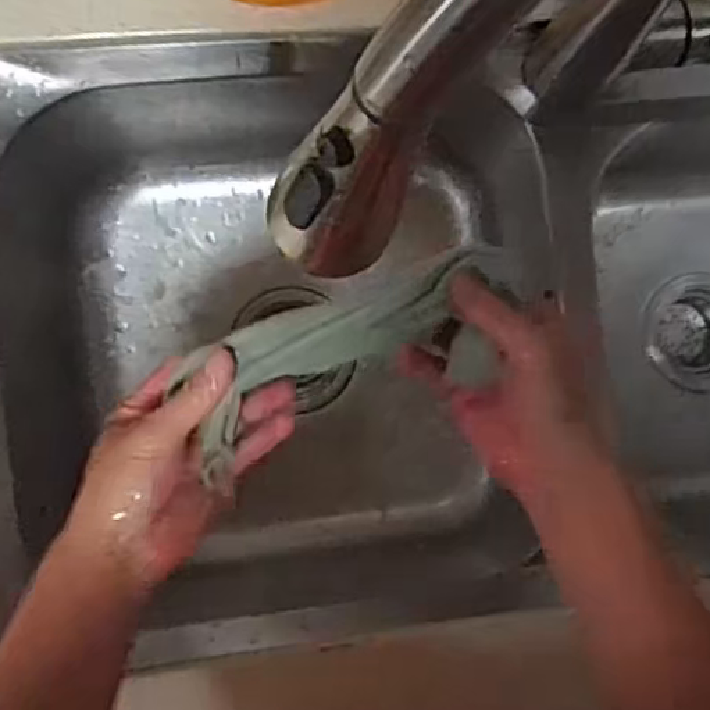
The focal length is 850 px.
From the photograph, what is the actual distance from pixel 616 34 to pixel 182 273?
43.1 centimetres

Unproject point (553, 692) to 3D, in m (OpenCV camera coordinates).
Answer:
(0.121, 0.204, 0.511)

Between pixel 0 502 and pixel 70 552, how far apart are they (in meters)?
0.13

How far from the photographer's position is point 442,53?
226 millimetres

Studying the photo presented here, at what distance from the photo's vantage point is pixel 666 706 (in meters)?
0.41

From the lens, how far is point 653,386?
800 millimetres

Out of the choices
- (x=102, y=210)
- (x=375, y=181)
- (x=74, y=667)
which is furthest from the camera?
(x=102, y=210)

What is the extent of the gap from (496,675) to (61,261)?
432 mm

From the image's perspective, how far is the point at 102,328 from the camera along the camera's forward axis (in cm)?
74.9

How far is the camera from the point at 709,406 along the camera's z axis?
79.8 cm

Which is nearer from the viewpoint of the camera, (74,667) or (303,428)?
(74,667)

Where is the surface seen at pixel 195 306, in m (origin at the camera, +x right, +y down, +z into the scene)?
(-0.139, -0.044, 0.768)

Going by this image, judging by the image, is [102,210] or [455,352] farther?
[102,210]

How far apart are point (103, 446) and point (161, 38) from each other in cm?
26.9

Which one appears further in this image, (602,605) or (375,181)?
(602,605)

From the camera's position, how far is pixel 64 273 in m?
0.67

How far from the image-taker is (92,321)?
2.448 feet

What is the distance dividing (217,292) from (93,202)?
0.13 m

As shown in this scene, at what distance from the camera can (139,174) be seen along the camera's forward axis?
0.75m

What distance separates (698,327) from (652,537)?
1.507ft

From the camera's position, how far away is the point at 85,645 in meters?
0.43

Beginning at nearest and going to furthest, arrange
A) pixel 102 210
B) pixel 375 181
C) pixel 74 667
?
1. pixel 375 181
2. pixel 74 667
3. pixel 102 210

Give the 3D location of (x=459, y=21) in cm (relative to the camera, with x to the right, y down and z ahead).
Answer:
(2.7, -8.6, 21.6)
